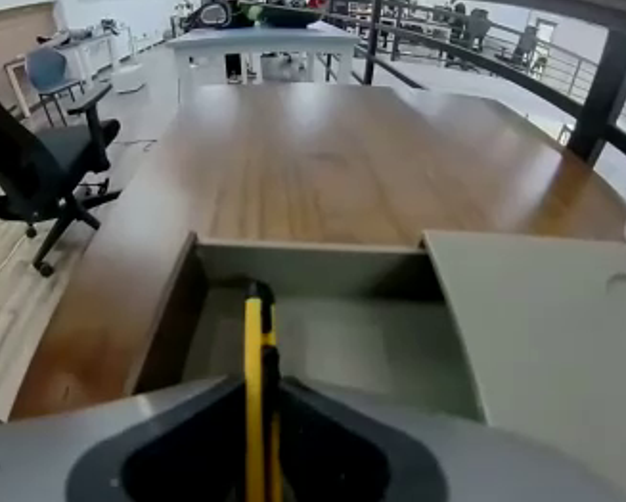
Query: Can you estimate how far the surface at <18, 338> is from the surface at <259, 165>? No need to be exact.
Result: 130 centimetres.
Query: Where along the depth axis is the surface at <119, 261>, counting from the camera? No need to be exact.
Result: 16 centimetres.
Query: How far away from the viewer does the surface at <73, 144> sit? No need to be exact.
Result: 88 centimetres.
